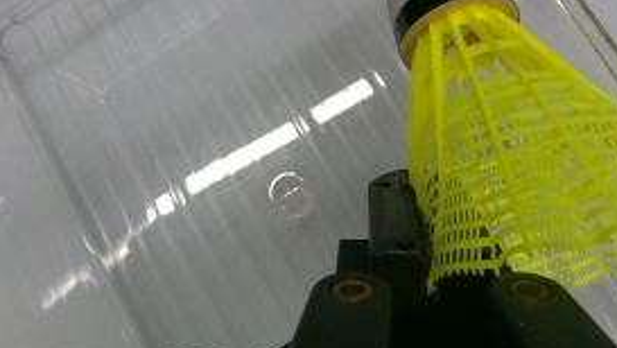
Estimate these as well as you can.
Has point column 168, row 297 got more than 100 mm of space between it and the camera?
A. No
B. Yes
-> B
Next, the distance between point column 507, row 328 and point column 265, row 62.
A. 74 mm
B. 145 mm
-> B
How far from point column 446, row 328 is point column 168, row 297?
A. 130 mm
B. 201 mm
C. 84 mm
D. 54 mm
-> A
Which is at less depth: point column 265, row 62 or point column 507, row 328?
A. point column 265, row 62
B. point column 507, row 328
-> B
Along the viewing direction, how far away is point column 41, row 129?
A. 430 mm
B. 900 mm
C. 206 mm
D. 1882 mm
-> C
Quick one: point column 446, row 328 or point column 172, row 290, which is farther out from the camera?
A. point column 172, row 290
B. point column 446, row 328
-> A
